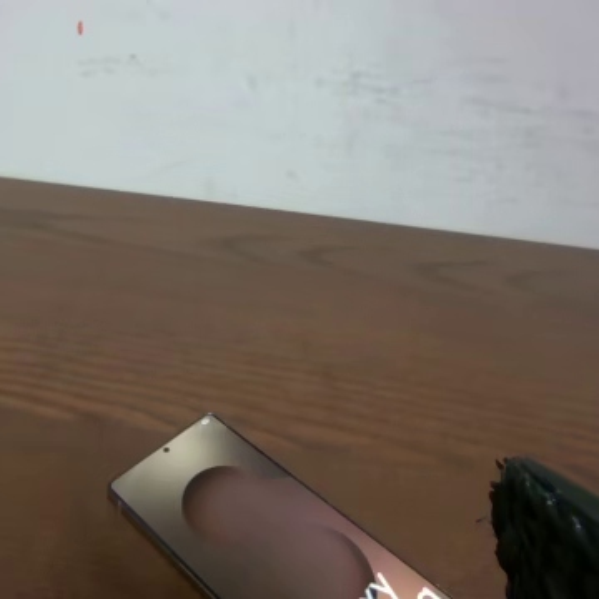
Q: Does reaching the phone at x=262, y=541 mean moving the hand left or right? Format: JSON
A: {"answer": "right"}
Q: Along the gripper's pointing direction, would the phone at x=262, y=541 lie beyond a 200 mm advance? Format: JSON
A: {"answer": false}
